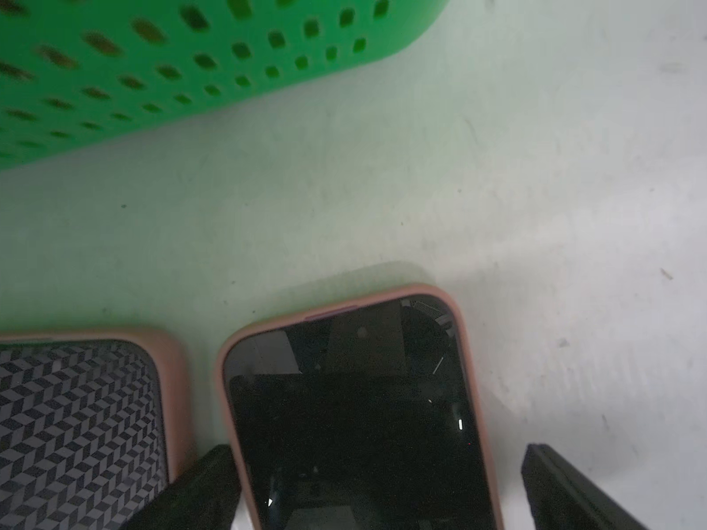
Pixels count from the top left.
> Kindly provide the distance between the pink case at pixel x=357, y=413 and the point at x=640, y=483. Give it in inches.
Just about 4.1 inches.
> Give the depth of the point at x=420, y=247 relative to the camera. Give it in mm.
96 millimeters or so.
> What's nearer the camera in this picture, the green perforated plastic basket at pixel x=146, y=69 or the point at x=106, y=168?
It looks like the green perforated plastic basket at pixel x=146, y=69 is nearer.
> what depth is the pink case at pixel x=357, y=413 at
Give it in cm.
That's 8.9 centimeters.
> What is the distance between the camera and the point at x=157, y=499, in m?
I'd say 0.067 meters.
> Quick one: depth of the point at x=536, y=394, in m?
0.101 meters or so.
